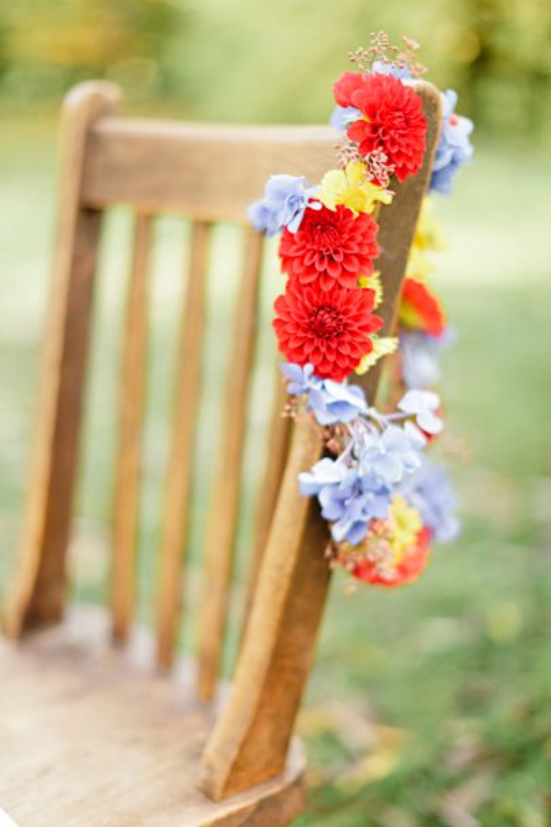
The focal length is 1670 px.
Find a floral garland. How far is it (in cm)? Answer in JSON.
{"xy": [347, 318], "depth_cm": 101.1}
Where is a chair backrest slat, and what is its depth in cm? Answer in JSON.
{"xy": [226, 472], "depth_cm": 125.2}
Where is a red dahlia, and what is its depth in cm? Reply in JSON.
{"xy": [385, 119], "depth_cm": 98.8}
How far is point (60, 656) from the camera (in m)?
1.331
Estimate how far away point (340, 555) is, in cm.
108.4
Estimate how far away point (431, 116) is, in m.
1.023
